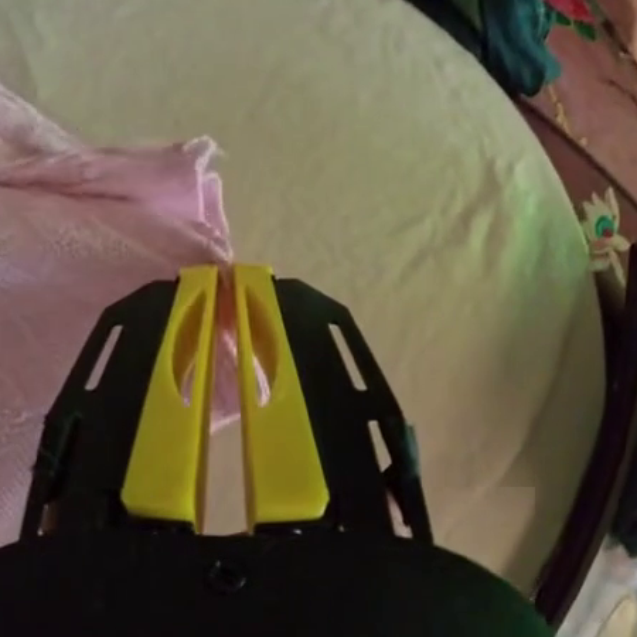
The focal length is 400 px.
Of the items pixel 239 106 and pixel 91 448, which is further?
pixel 239 106

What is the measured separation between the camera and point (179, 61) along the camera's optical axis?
280 mm

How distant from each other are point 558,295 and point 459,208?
12.4 cm

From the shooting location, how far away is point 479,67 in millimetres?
388

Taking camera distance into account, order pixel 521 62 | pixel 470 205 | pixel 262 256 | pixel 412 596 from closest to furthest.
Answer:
1. pixel 412 596
2. pixel 262 256
3. pixel 470 205
4. pixel 521 62

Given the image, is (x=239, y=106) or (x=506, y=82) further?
(x=506, y=82)

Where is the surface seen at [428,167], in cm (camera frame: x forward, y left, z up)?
(32.2, -9.8, 12.4)

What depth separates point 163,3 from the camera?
292 millimetres

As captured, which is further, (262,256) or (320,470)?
(262,256)

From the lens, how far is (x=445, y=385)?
0.28 meters

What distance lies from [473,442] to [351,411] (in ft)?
0.78

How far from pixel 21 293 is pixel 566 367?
427 millimetres

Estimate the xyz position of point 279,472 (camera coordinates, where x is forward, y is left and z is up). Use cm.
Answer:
(6.8, 0.6, -2.7)

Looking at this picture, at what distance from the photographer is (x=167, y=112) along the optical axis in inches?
10.45

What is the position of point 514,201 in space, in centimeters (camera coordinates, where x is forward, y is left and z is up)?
(34.4, -18.6, 10.1)

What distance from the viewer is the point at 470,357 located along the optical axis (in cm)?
29.3

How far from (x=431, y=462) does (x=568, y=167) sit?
0.46 m

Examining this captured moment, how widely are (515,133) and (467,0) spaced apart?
20.7cm

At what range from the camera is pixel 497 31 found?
0.41 metres

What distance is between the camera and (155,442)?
0.219 ft

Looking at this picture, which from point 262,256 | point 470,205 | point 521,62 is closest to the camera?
point 262,256

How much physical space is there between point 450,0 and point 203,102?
38.1cm

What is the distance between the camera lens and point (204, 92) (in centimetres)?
27.9
